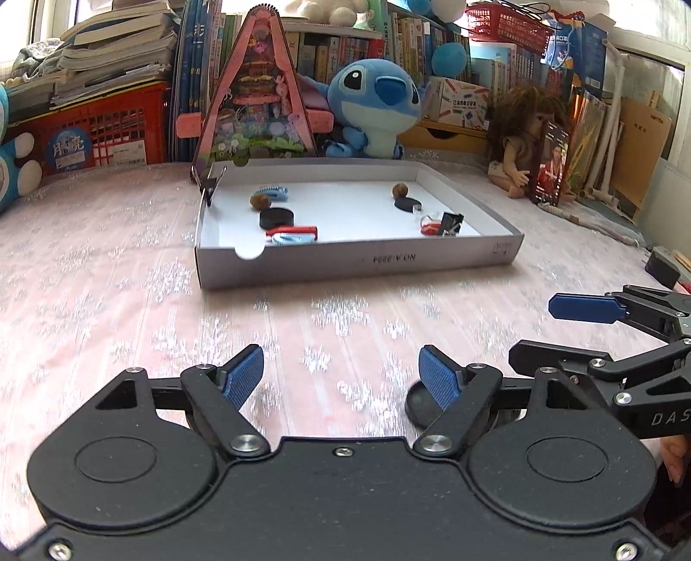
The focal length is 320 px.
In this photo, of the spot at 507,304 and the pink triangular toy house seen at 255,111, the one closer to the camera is the spot at 507,304.
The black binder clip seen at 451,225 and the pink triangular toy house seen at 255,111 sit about 294 millimetres from each other.
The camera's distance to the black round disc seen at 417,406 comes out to 159 millimetres.
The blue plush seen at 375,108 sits 408 millimetres from the camera.
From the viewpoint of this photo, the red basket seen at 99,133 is 372 millimetres away.
